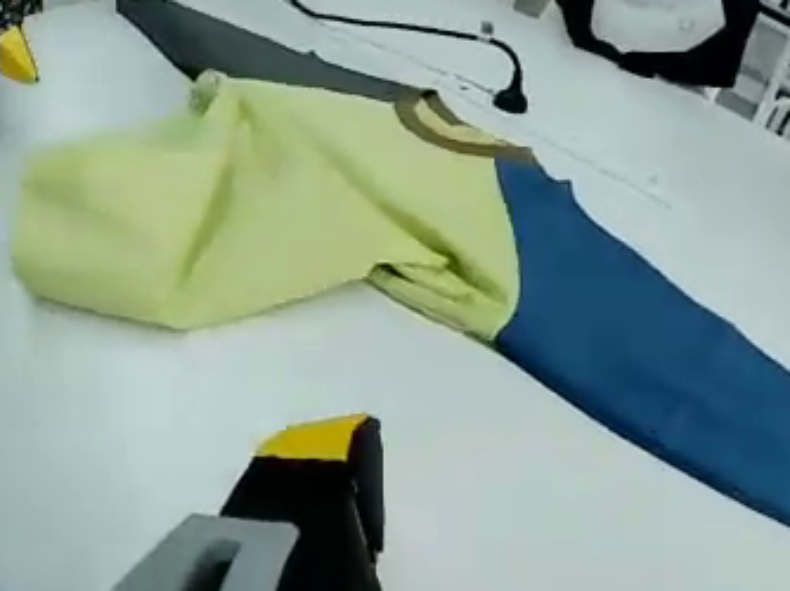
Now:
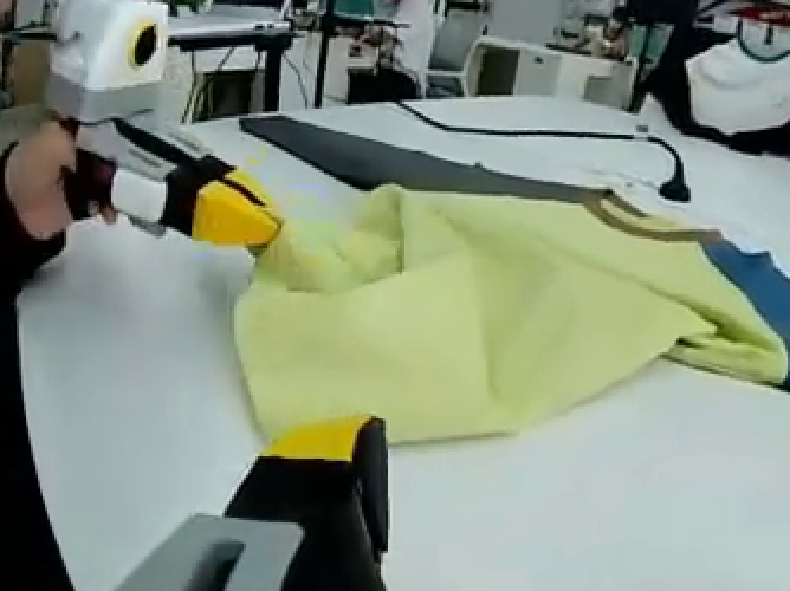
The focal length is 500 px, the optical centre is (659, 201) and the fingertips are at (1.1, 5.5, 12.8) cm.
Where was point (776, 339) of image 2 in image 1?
[513, 285]
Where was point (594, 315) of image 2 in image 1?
[312, 221]
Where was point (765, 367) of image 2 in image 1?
[473, 316]
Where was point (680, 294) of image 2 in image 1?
[410, 214]
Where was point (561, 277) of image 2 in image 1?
[296, 175]
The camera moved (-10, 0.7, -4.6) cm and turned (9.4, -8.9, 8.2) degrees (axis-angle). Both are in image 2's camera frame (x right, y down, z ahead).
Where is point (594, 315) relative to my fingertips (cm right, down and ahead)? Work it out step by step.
Match in image 1: (312, 221)
Lens distortion: too large to triangulate
Depth by eye ≈ 24.9 cm
Right of the camera = (x - centre x) · depth / focal length = (594 - 659) · 24.9 / 500 = -3.2 cm
Down from the camera = (y - centre y) · depth / focal length = (315 - 201) · 24.9 / 500 = 5.7 cm
Offset = (right, down, depth) - fingertips = (-3.2, 5.7, 24.9) - (1.1, 5.5, 12.8) = (-4.3, 0.2, 12.1) cm
Between the fingers? no
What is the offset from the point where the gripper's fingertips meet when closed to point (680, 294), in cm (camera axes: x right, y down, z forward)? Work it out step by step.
Match in image 1: (410, 214)
Lens distortion: too large to triangulate
Depth by eye ≈ 30.5 cm
Right of the camera = (x - centre x) · depth / focal length = (680 - 659) · 30.5 / 500 = 1.3 cm
Down from the camera = (y - centre y) · depth / focal length = (294 - 201) · 30.5 / 500 = 5.7 cm
Offset = (right, down, depth) - fingertips = (1.3, 5.7, 30.5) - (1.1, 5.5, 12.8) = (0.2, 0.2, 17.7) cm
Between the fingers? no
